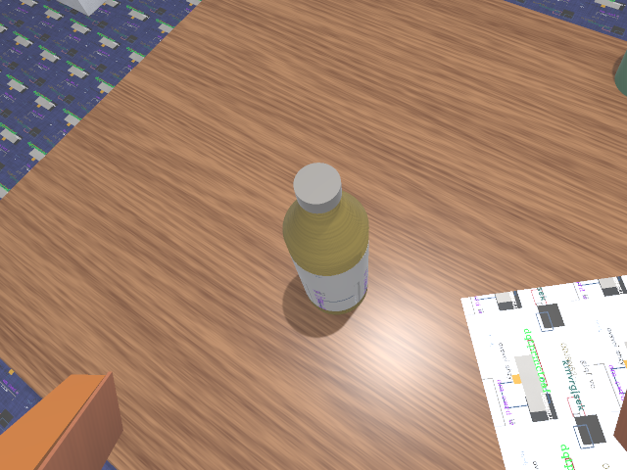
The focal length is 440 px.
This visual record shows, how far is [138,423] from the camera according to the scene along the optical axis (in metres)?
0.429

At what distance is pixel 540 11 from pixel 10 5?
2.024m

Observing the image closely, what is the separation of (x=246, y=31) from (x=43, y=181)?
0.343m

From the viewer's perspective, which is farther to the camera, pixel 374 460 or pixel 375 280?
pixel 375 280

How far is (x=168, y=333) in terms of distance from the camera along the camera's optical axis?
463 millimetres

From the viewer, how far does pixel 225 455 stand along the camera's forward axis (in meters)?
0.409

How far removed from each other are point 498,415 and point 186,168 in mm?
434

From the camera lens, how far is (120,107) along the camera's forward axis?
1.967 ft

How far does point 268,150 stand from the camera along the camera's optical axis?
1.786 feet

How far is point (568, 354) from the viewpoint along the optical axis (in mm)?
413

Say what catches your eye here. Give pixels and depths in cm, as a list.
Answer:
- bottle (328, 240): 30.2 cm

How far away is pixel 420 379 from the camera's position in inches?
16.46

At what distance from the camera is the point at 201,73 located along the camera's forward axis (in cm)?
60.9

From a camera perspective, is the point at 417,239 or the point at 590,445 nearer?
the point at 590,445

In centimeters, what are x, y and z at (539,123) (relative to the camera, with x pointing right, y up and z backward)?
(26.7, 13.1, -51.8)

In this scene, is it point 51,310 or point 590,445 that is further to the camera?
point 51,310

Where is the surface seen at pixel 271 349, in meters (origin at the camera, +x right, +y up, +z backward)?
(-0.042, -0.116, -0.445)

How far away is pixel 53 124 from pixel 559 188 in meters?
1.570
